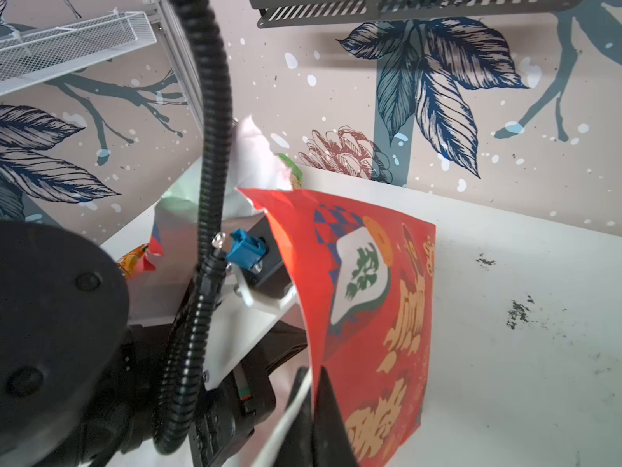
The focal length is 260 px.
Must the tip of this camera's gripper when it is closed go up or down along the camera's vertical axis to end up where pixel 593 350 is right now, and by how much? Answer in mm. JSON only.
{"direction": "down", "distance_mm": 95}

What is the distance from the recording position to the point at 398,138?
568mm

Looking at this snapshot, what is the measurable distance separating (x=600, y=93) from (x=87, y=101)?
95.8cm

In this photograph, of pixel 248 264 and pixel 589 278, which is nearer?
pixel 248 264

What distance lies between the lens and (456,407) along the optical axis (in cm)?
32.6

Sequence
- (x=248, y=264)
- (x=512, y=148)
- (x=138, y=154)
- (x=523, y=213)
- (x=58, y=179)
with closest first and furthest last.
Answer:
(x=248, y=264), (x=512, y=148), (x=523, y=213), (x=58, y=179), (x=138, y=154)

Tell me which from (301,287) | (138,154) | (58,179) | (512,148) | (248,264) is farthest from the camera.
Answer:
(138,154)

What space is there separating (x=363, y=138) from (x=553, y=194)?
37.7 centimetres

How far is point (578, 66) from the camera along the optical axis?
1.198 feet

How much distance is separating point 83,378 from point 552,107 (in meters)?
0.60

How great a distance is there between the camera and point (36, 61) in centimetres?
48.7

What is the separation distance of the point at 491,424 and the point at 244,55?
2.603 ft

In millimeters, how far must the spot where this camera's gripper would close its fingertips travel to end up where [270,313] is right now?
43

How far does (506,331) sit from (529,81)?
0.36 metres

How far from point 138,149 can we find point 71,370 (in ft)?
2.60

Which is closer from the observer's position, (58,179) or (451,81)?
(451,81)

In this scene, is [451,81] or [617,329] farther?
[451,81]

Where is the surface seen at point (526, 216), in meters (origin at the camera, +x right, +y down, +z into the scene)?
(0.432, -0.033, 0.520)

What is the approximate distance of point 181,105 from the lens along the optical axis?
77.7 centimetres

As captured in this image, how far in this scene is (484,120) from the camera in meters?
0.47

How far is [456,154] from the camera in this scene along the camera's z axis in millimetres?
526

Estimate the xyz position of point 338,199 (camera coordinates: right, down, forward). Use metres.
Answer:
(0.011, -0.012, 0.103)

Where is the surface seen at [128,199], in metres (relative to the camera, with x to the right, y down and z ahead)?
(-0.505, -0.088, 0.726)

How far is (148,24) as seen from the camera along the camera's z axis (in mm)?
560

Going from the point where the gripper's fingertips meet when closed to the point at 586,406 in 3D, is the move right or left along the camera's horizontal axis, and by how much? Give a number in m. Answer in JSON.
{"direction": "right", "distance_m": 0.325}

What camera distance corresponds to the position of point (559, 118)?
1.347ft

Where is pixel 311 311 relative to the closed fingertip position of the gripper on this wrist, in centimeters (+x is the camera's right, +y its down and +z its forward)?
(0.1, -2.7, -1.6)
